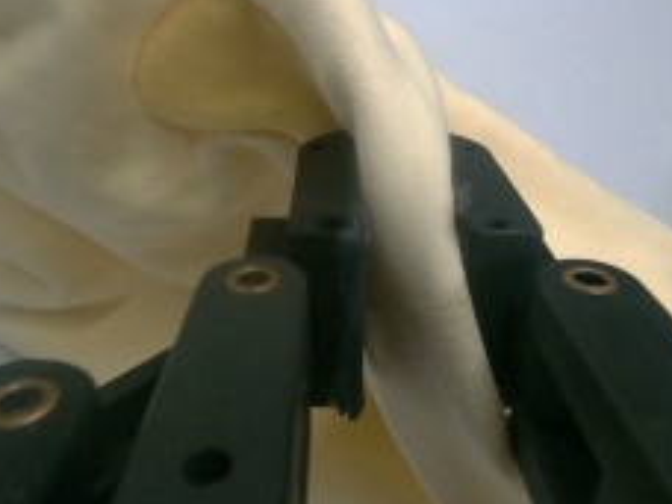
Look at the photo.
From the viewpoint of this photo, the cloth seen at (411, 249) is 9 cm away.
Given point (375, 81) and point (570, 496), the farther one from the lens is point (375, 81).
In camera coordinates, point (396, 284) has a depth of 9 cm.
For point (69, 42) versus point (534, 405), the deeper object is point (69, 42).
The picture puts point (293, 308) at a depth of 8 cm.
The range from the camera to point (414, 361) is 9 cm.
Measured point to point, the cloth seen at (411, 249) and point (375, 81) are 3 cm apart.
